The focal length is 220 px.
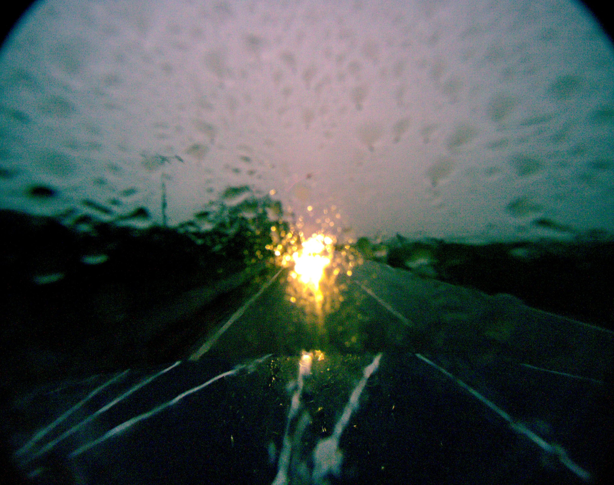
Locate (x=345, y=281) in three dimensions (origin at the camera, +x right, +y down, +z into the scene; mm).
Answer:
(1587, 1559, 9197)

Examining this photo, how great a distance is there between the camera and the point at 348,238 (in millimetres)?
2365

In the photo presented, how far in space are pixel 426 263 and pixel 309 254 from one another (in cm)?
1459

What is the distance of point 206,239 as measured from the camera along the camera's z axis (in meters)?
19.2

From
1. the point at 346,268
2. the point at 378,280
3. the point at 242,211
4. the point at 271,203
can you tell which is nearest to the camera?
the point at 378,280

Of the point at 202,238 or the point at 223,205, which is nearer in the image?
the point at 202,238

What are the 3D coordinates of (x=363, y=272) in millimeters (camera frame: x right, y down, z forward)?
(3096, 1535, 12127)

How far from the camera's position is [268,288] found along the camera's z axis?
323 inches

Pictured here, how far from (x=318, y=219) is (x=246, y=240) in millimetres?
29067

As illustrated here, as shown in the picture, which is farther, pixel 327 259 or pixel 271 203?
pixel 271 203

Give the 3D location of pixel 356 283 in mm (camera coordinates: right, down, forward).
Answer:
(1998, 1560, 8839)

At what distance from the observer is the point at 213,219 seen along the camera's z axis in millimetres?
29789

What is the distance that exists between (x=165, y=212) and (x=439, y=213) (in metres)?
34.3

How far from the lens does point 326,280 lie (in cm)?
960

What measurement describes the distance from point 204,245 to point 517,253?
181 ft

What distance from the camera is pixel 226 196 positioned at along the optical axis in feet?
101

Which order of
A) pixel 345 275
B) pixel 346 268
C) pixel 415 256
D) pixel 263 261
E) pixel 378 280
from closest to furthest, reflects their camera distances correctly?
pixel 378 280
pixel 345 275
pixel 346 268
pixel 263 261
pixel 415 256

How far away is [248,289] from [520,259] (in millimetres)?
36378

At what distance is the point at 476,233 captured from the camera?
2017 millimetres

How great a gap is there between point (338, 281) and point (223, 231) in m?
26.0

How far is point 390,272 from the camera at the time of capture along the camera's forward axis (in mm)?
11979

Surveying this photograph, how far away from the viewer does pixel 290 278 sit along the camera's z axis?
1028 centimetres

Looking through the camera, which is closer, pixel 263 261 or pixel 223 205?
pixel 263 261
